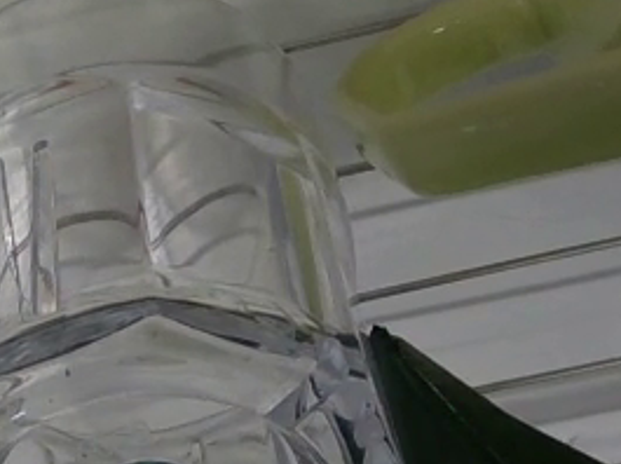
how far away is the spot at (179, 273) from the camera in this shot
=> About 11.5 cm.
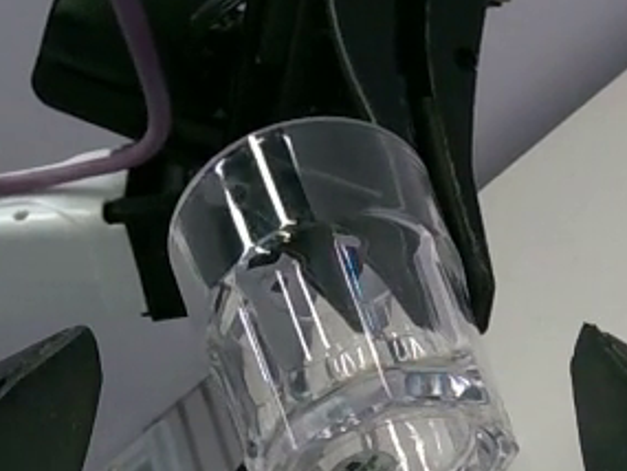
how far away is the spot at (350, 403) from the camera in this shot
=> About 14.7 cm.
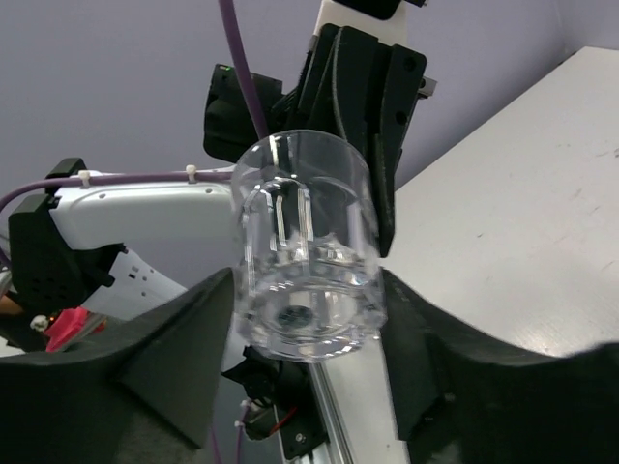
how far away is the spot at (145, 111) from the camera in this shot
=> About 62.2 cm.
